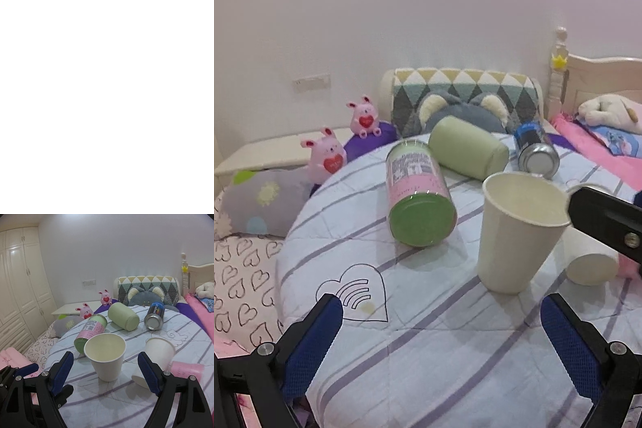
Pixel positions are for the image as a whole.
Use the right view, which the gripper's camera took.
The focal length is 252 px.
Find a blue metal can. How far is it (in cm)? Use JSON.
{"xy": [537, 151], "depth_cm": 33.4}
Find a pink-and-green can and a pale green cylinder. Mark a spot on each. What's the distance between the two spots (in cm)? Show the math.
Pink-and-green can: at (419, 198), depth ≈ 21.6 cm
Pale green cylinder: at (466, 153), depth ≈ 33.5 cm
Difference in the image plane ≈ 9.3 cm
Depth difference = 33.5 − 21.6 = 11.9 cm
Distance = √(difference in the image plane² + depth difference²) = √(9.3² + 11.9²) = 15.1 cm
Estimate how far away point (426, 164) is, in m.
0.259
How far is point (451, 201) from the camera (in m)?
0.227
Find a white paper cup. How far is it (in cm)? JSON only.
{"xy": [517, 234], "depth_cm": 15.9}
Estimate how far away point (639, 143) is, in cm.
87.8
